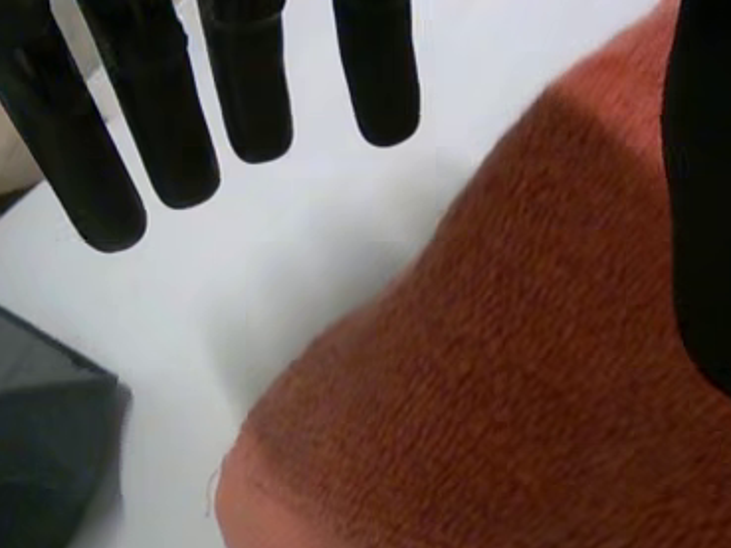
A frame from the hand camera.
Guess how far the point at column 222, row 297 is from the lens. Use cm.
25.7 centimetres
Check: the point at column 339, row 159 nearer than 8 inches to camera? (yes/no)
no
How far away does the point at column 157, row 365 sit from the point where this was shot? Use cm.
25.1 centimetres
